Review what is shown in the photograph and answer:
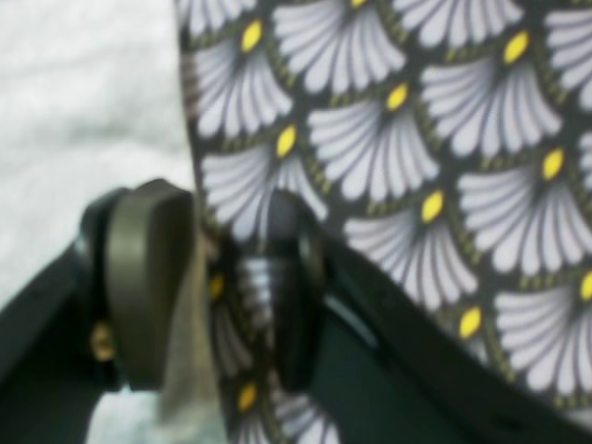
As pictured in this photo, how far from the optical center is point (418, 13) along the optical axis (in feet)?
0.402

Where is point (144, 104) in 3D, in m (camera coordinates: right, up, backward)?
(-0.038, 0.029, -0.118)

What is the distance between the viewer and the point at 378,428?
0.246 feet

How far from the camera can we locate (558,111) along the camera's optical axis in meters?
0.121

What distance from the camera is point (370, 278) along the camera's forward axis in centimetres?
8.7

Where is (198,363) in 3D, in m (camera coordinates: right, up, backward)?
(-0.024, -0.034, -0.112)

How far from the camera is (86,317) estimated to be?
0.260ft

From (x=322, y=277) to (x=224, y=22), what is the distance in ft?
0.234

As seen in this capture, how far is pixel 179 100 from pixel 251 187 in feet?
0.091

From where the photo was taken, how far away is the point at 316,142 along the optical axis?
0.119 meters

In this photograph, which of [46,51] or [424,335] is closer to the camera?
[424,335]

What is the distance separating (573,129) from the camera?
0.121m

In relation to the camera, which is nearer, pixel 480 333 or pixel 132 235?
pixel 132 235

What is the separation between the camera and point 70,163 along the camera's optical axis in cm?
11.6

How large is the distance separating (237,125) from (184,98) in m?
0.015

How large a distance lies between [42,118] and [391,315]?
97mm

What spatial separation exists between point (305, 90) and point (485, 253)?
56mm

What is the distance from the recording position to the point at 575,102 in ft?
0.400

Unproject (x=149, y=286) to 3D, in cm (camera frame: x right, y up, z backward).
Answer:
(-2.6, -1.1, -8.0)

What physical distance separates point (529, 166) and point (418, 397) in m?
0.075

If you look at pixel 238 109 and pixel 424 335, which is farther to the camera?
pixel 238 109
